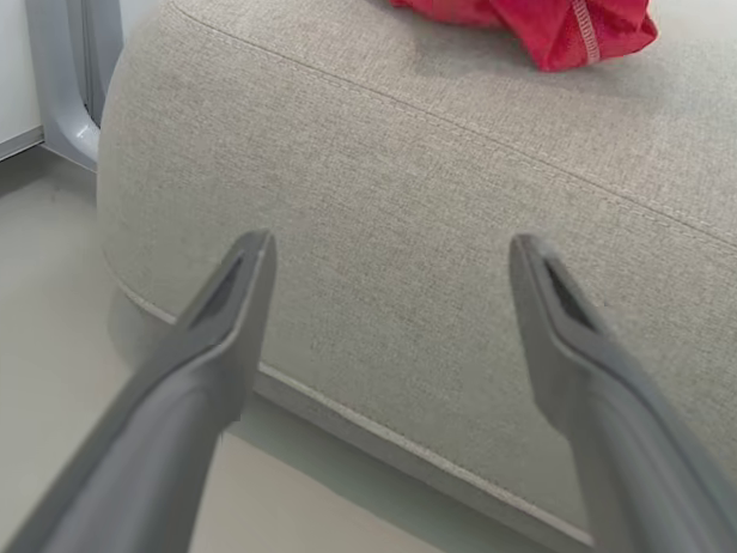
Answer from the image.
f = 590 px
What's the camera's distance to the surface at (x=663, y=433)?
69 millimetres
What's the camera's distance to the seat at pixel (x=566, y=204)?
286 millimetres
Can you estimate how far the seat at pixel (x=566, y=204) is from the surface at (x=710, y=140)?
93 millimetres
depth from camera for the surface at (x=284, y=360)
401 millimetres
